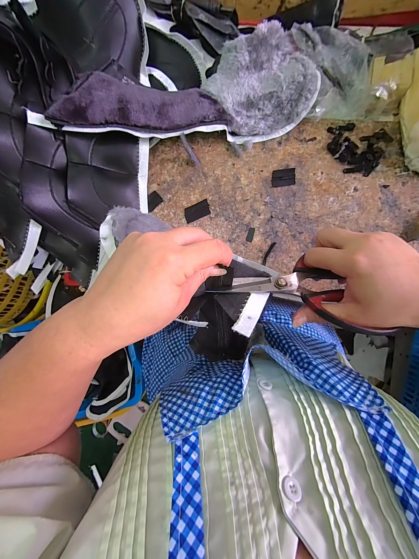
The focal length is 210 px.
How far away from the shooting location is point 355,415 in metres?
0.178

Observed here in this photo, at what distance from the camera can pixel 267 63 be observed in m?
0.361

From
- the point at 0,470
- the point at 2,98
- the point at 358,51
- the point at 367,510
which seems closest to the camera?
the point at 367,510

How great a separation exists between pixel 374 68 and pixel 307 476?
0.538m

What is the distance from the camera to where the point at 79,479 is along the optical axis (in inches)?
7.56

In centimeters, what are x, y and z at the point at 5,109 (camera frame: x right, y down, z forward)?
(-27.6, -22.9, 28.8)

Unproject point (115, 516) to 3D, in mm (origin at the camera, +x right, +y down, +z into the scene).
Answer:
(-63, 157, 142)

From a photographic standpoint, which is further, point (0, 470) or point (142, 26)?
point (142, 26)

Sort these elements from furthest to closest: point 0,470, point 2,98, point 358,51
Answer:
point 358,51, point 2,98, point 0,470

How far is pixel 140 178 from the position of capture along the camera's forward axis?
379 millimetres

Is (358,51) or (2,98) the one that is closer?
(2,98)

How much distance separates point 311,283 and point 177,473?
0.961ft

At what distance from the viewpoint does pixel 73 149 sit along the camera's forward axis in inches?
13.09

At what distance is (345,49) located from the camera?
0.342m

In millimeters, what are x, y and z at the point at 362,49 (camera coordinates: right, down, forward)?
(245, -370, 343)

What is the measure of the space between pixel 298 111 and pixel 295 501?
473 mm

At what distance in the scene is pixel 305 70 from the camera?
337 mm

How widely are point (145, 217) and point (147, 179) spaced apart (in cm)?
16.4

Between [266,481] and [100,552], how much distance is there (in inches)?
4.36

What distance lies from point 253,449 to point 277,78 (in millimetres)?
506

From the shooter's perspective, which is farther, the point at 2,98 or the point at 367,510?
the point at 2,98

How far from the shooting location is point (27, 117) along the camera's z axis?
287 millimetres

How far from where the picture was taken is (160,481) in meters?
0.156
